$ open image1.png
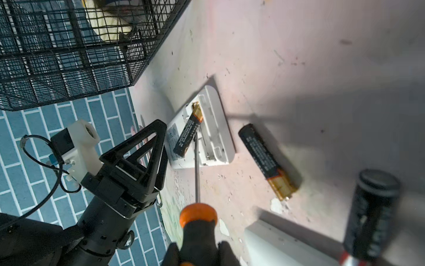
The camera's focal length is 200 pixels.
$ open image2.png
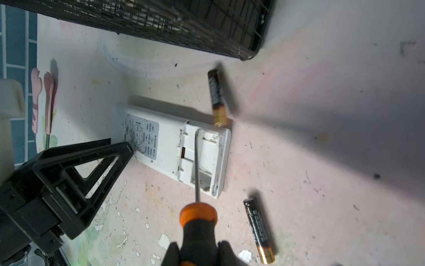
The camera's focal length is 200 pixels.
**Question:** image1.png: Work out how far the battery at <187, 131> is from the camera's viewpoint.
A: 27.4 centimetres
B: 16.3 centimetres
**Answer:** B

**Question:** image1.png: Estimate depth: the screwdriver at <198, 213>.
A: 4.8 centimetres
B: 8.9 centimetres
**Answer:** B

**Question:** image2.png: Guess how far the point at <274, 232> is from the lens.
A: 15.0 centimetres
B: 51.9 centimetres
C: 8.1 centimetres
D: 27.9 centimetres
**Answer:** A

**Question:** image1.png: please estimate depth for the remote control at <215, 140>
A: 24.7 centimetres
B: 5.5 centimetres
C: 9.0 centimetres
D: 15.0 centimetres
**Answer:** D

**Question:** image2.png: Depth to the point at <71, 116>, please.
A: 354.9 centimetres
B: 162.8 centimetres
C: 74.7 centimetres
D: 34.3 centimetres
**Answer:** D

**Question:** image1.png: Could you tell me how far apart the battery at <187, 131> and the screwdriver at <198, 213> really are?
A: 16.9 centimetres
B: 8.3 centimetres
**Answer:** B

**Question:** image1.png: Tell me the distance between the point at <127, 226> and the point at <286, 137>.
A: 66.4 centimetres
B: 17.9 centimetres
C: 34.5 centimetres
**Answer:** B

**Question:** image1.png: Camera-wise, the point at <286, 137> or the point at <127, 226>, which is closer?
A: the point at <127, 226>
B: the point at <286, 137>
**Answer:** B

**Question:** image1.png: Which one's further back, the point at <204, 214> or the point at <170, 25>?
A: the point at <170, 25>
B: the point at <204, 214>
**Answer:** A

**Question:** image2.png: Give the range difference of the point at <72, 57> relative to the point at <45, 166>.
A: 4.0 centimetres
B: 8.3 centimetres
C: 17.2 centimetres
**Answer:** C

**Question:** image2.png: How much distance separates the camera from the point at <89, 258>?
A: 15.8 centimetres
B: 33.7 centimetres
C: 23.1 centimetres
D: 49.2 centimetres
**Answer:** B

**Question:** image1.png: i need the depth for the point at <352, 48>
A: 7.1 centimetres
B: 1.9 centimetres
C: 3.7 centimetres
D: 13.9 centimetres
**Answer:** A

